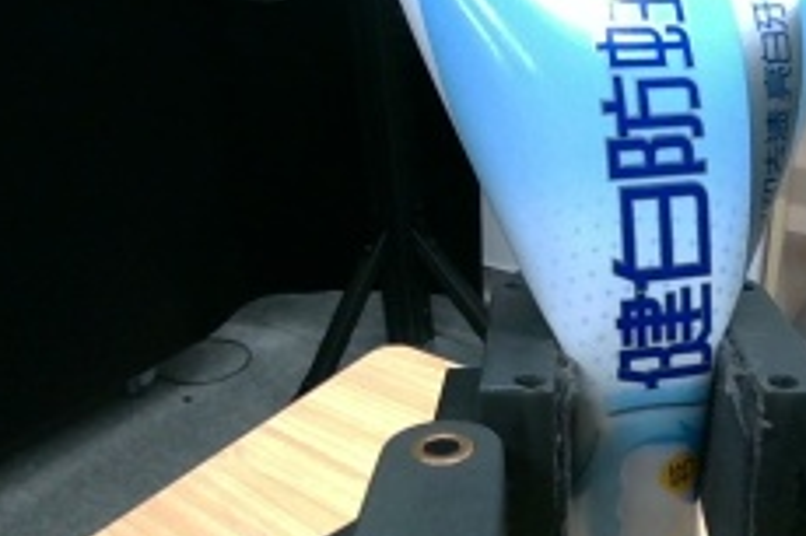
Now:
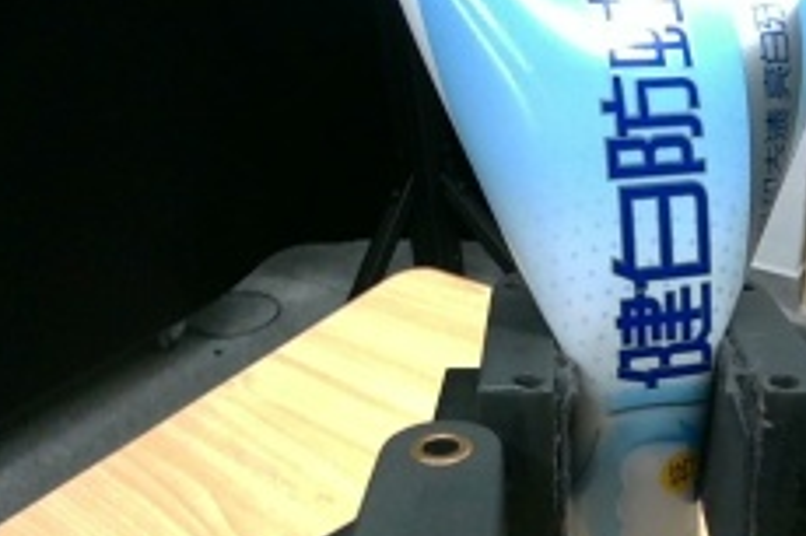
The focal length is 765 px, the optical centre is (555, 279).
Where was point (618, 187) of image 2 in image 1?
moved
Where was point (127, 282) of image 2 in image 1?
[101, 330]
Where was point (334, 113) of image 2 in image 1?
[311, 169]
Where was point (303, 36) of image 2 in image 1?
[284, 96]
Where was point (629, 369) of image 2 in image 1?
moved
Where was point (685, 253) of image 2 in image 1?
moved
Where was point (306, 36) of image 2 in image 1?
[287, 96]
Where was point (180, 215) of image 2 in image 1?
[157, 265]
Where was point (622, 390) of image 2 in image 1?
moved
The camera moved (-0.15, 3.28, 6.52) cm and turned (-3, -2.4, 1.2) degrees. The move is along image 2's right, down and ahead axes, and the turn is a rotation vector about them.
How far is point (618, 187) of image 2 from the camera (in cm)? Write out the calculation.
Same point in image 1: it moved, so can't triangulate
Estimated depth ≈ 7.9 cm
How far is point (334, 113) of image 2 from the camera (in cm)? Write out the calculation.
Same point in image 1: (311, 169)
Lens distortion: small
Without the rotation = (311, 169) rotated by (3, 2.4, -1.2) degrees = (341, 134)
Shift in y = 134 - 113 = 21 px
Pixels from centre = 134 - 279 = -145 px
Depth = (focal length × move down - pixels from centre × move ahead) / shift = (765 × 3.28 - (-145) × 6.52) / 21 = (2509.2 - (-945.4)) / 21 = 3454.6 / 21 = 164.5 cm
